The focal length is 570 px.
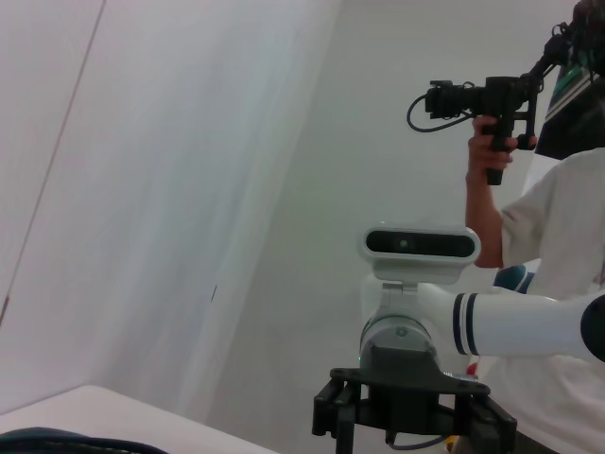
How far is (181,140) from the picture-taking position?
0.899m

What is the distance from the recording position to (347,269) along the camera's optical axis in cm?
158.2

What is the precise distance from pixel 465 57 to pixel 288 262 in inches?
28.92

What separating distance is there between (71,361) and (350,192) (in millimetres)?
963

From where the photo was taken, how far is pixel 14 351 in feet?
2.149

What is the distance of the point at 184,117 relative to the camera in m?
0.883

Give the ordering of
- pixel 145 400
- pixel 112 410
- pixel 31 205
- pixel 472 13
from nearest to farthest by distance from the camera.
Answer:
1. pixel 31 205
2. pixel 112 410
3. pixel 145 400
4. pixel 472 13

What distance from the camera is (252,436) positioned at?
1583 millimetres

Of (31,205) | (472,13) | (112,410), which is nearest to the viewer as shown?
(31,205)

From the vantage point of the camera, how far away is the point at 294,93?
4.712ft

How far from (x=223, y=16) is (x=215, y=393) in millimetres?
1067

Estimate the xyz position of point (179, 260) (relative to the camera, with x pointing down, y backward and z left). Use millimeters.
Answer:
(56, -1054, 215)

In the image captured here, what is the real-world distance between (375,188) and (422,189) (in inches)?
4.91

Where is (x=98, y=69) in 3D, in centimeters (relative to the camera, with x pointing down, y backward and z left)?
(-17.7, -64.0, 21.8)

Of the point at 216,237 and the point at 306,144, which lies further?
the point at 306,144

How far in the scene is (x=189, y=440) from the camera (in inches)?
30.55

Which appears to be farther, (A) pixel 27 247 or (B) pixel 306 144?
(B) pixel 306 144

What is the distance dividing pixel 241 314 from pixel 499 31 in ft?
3.405

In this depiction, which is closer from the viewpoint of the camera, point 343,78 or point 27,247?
point 27,247

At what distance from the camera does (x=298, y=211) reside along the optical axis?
1.606 meters

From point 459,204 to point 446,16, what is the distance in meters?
0.512

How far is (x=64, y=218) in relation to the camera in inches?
26.27

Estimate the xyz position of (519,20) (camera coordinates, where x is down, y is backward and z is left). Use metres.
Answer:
(-0.557, -1.546, -0.592)
